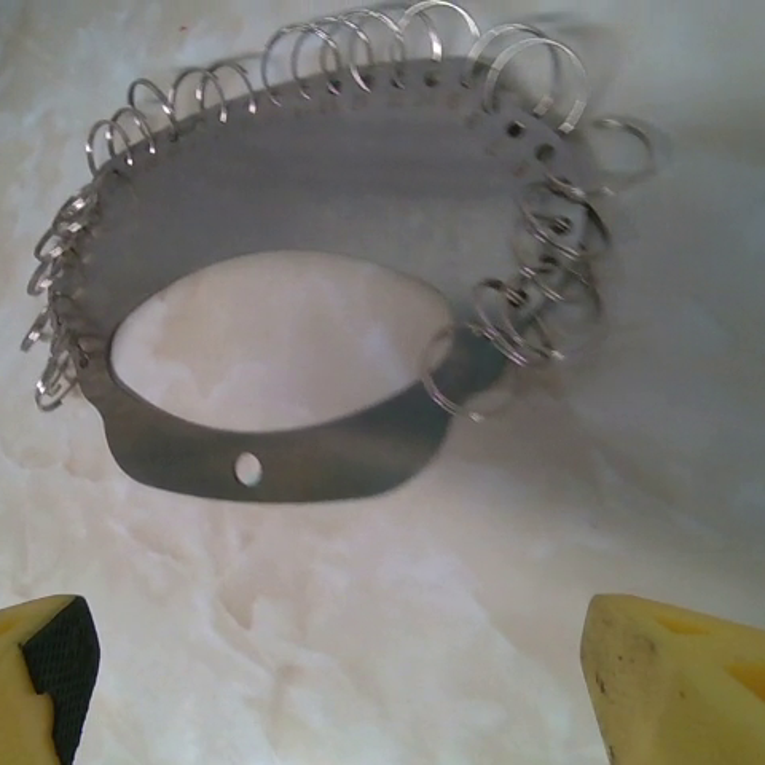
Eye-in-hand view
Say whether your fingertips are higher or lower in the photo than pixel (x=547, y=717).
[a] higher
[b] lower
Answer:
a
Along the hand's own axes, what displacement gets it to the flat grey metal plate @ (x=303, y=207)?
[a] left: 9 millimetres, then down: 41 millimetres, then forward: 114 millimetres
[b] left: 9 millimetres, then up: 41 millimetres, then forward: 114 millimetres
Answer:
b
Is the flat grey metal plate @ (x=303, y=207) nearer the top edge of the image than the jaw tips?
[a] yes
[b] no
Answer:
a
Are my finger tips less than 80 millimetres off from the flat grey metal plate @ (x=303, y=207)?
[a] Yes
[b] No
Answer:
b
